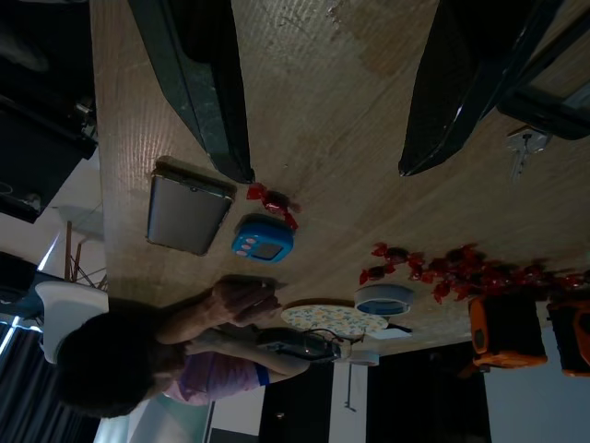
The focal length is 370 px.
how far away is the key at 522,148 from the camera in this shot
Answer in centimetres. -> 24.8 cm
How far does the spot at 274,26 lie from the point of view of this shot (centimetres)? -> 18.6 cm
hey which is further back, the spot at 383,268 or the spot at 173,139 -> The spot at 383,268
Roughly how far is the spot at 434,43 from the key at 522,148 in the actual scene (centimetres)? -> 20.4 cm
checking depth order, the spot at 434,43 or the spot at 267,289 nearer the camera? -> The spot at 434,43
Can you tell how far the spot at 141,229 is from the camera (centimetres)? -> 41.4 cm
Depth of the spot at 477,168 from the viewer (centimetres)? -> 27.2 cm
